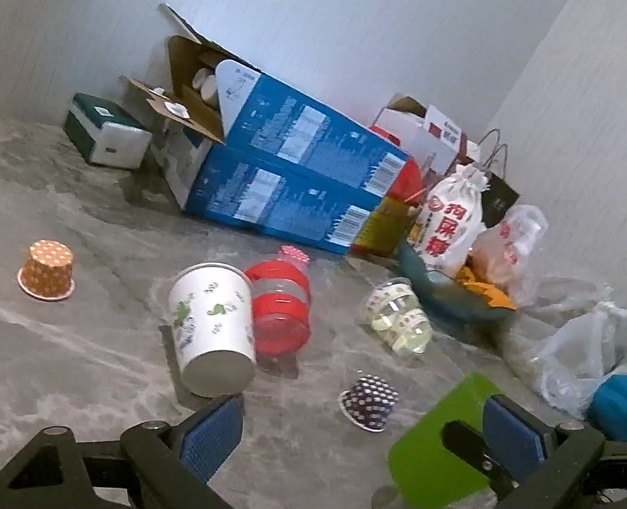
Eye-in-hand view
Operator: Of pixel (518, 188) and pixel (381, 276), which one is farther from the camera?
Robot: pixel (518, 188)
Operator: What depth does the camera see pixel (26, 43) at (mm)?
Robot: 515
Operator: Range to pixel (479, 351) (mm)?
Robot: 669
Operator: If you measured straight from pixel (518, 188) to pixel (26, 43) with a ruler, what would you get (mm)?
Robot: 1147
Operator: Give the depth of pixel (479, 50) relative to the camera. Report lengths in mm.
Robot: 1008
